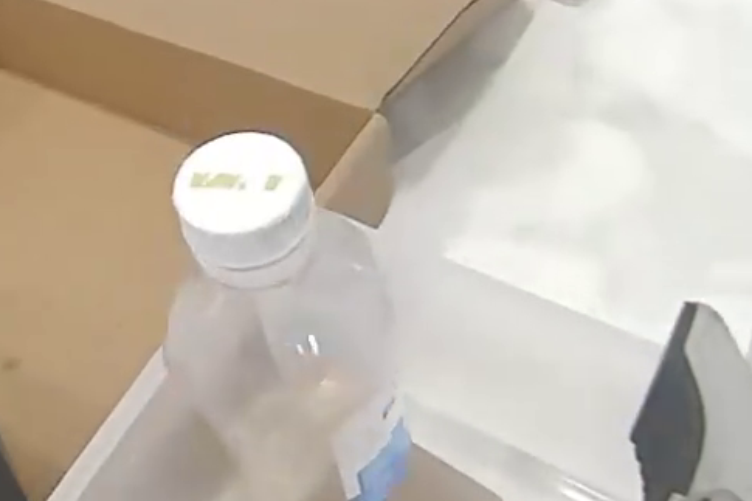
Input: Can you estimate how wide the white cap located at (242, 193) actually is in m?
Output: 0.028 m
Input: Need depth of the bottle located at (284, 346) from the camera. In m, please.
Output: 0.182 m
